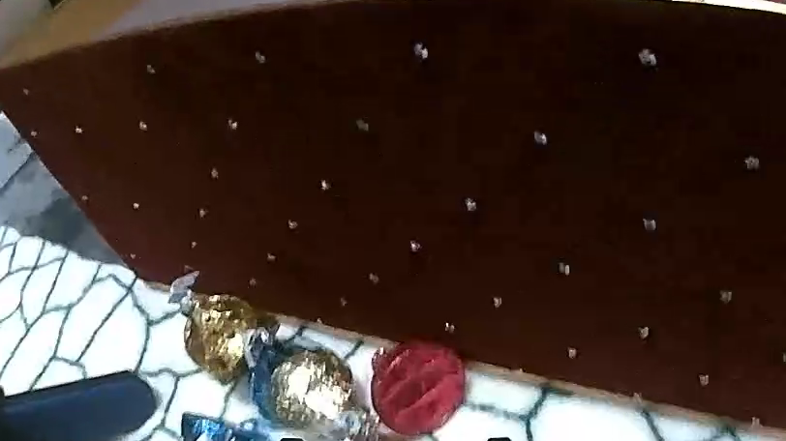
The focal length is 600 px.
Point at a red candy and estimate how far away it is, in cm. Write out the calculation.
Position in the image: (419, 380)
Endpoints: (371, 390), (464, 390)
Size in pixels = 464 - 371 = 93 px
True size ~ 2.1 cm
Depth = focal length * true size / size in pixels = 600 * 2.1 / 93 = 13.5 cm
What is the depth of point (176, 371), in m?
0.169
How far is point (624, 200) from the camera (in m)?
0.076
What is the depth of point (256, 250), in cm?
13.5
